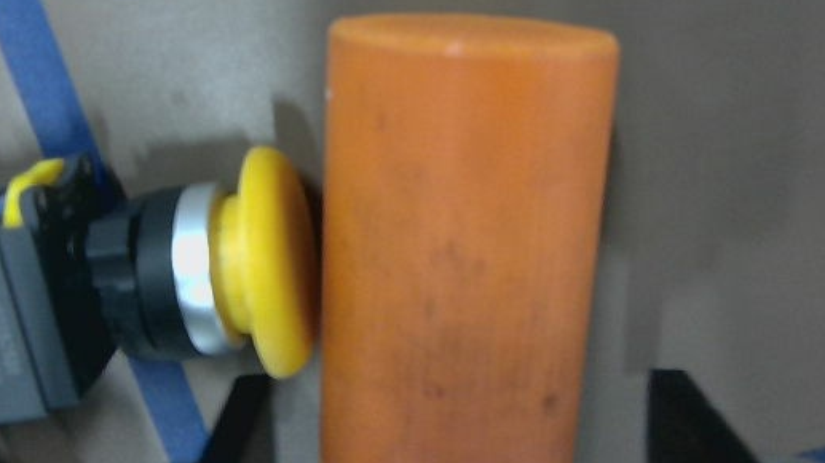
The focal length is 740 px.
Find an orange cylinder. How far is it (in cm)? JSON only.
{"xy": [469, 120], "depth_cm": 10.3}
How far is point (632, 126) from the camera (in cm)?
15.1
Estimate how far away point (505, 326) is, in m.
0.111
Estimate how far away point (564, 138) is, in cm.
10.8
